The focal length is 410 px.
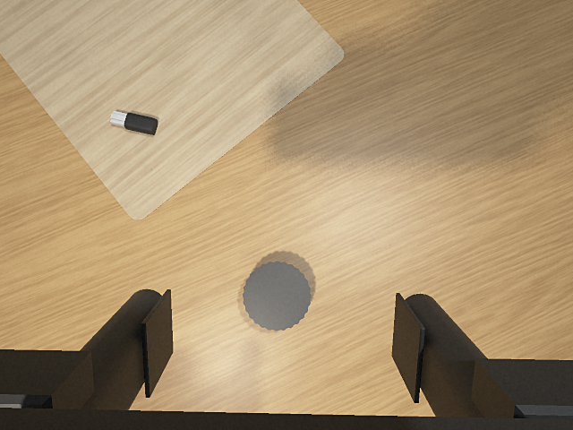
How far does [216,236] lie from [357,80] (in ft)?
0.703

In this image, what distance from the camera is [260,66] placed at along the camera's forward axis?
419mm

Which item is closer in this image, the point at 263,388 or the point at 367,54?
the point at 263,388

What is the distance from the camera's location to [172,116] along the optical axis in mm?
409

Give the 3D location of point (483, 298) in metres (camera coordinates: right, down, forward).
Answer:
(0.186, 0.079, 0.390)

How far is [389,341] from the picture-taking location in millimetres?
382

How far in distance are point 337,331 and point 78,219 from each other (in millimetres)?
272

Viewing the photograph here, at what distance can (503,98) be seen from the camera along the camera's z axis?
42.1cm

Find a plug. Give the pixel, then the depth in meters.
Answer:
[135,122], 0.394 meters

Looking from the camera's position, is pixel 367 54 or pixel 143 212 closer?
pixel 143 212

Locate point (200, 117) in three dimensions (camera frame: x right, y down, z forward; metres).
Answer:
(-0.086, -0.098, 0.410)

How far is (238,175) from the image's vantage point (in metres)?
0.403

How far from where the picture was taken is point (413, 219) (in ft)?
1.313

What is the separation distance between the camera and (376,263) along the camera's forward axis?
0.393m

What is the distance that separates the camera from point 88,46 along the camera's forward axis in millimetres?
418

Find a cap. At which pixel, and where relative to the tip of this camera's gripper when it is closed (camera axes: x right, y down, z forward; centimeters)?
(277, 296), offset (-0.7, 3.7, 22.8)

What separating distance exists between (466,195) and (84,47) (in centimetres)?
41.6

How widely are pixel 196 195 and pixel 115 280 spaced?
0.111 m
